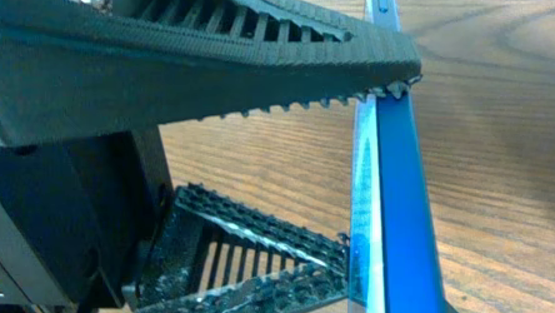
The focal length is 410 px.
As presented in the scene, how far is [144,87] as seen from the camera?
0.06m

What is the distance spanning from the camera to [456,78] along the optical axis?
0.36m

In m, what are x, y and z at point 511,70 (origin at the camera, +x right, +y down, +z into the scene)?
(0.203, -0.074, 0.332)

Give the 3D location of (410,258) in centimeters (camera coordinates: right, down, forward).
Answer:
(2.3, 1.8, 6.8)

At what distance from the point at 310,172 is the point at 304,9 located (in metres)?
0.31

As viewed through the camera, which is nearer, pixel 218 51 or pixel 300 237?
pixel 218 51

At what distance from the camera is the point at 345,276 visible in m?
0.13

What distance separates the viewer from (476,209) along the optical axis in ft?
0.96

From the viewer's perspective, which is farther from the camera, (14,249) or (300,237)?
(300,237)

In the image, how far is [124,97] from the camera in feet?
0.21

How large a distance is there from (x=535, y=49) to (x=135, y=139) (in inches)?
13.61

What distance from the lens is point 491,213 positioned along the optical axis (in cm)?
28.7

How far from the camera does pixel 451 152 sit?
12.86 inches

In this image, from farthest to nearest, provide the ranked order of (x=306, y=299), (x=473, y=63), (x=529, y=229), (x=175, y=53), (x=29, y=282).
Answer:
(x=473, y=63), (x=529, y=229), (x=306, y=299), (x=29, y=282), (x=175, y=53)

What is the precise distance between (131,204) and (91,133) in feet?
0.25

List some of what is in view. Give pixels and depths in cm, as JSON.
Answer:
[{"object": "phone", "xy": [396, 188], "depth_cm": 7.6}]

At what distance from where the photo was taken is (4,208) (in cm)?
7.4

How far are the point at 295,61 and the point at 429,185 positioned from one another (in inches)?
11.12
